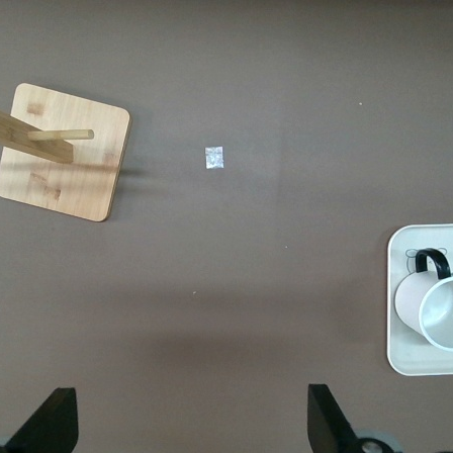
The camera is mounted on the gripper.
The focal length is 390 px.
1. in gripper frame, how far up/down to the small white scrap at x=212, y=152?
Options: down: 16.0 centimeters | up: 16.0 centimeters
up: 16.0 centimeters
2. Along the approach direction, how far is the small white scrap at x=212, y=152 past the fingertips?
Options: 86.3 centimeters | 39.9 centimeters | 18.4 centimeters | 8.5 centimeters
39.9 centimeters
